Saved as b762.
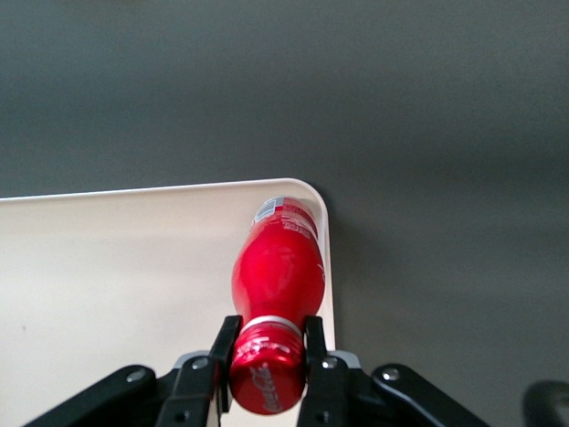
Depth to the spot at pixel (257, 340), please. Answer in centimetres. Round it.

About 11 cm.

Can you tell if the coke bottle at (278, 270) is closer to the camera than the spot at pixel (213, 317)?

Yes.

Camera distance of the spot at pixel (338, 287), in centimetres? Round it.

About 30 cm.

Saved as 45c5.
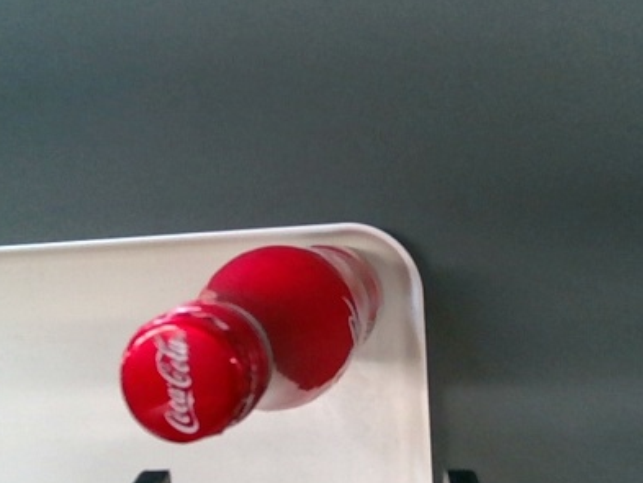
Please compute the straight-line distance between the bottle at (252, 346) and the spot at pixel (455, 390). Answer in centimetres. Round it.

About 17 cm.

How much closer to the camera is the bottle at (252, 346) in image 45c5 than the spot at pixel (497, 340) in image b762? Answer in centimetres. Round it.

14 cm.

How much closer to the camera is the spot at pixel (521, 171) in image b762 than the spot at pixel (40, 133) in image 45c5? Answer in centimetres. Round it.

4 cm.

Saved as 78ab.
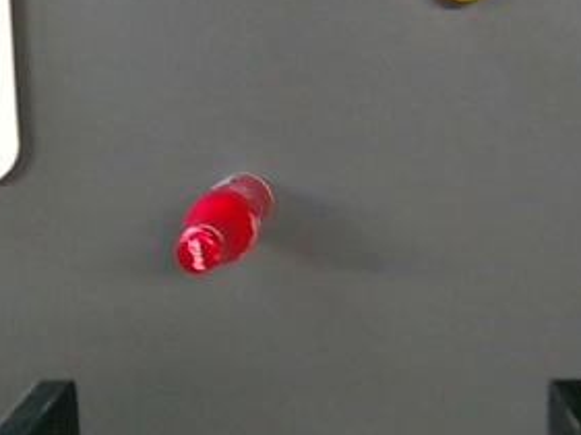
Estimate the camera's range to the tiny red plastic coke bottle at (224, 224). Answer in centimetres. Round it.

About 55 cm.

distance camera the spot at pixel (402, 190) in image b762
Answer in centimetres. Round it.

About 30 cm.

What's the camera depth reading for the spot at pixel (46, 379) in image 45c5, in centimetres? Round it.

About 32 cm.

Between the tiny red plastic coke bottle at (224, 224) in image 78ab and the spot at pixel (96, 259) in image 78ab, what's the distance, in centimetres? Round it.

About 20 cm.

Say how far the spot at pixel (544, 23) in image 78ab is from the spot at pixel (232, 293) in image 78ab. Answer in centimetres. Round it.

About 35 cm.

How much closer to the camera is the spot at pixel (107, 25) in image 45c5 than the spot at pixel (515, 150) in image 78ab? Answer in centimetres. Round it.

34 cm.

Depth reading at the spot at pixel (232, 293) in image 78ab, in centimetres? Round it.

About 70 cm.

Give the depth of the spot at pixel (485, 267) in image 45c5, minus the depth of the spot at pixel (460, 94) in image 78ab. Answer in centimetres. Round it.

-37 cm.

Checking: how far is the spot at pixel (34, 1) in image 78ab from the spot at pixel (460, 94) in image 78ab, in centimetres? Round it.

About 37 cm.

